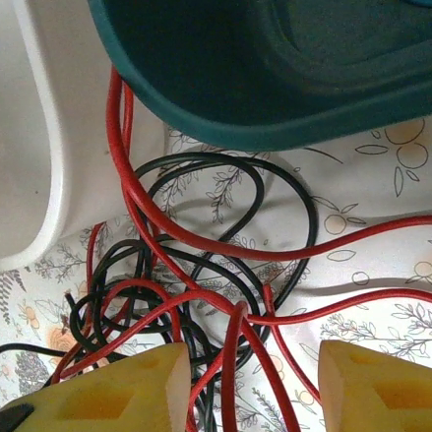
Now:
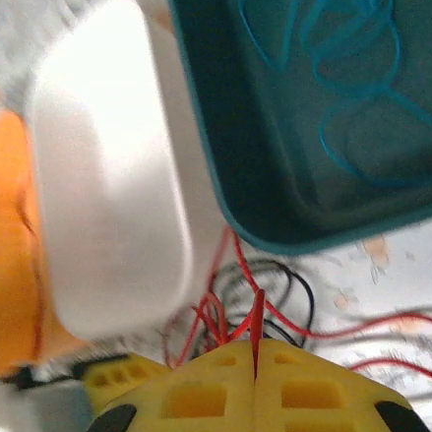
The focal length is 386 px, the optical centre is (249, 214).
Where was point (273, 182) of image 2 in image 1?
[228, 9]
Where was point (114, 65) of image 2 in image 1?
out of view
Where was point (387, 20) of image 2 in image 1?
out of view
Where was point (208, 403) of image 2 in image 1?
on the gripper
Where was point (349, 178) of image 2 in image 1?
[373, 0]
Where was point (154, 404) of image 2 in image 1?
on the gripper
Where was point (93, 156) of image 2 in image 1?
out of view
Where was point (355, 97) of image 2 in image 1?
out of view
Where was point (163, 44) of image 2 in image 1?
out of view
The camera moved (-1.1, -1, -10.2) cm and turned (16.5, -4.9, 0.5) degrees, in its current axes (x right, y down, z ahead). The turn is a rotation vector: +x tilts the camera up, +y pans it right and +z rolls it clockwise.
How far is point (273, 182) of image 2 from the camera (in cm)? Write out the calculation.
Same point in image 1: (228, 9)
Lens distortion: small
Without the rotation = (228, 9) rotated by (-16.5, 4.9, -0.5) degrees = (261, 136)
Disparity in y = 136 - 182 = -46 px
Pixels from centre = 136 - 214 = -78 px
Depth = (focal length · move down - pixels from centre · move ahead) / disparity = (386 · (-1) - (-78) · (-10.2)) / (-46) = (-386 - 795.6) / (-46) = -1181.6 / (-46) = 25.7 cm
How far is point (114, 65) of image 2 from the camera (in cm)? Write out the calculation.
Same point in image 1: out of view, so can't triangulate
Depth by eye ≈ 34.4 cm
